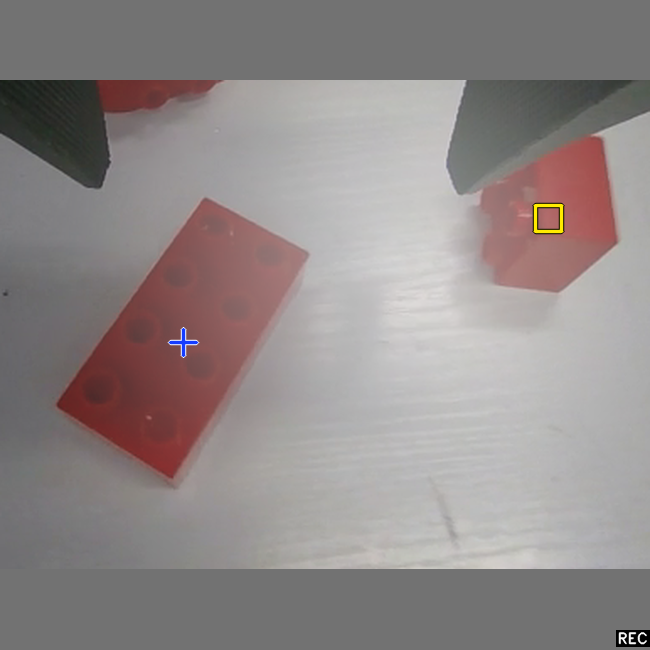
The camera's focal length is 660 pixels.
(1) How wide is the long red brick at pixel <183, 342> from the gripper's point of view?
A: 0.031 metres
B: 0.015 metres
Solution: A: 0.031 metres
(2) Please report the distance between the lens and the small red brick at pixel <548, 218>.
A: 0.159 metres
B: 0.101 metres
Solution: A: 0.159 metres
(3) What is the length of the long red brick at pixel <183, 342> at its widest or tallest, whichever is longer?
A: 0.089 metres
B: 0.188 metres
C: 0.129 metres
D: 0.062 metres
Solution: D: 0.062 metres
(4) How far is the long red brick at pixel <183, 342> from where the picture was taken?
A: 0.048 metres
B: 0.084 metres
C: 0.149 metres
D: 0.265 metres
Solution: C: 0.149 metres
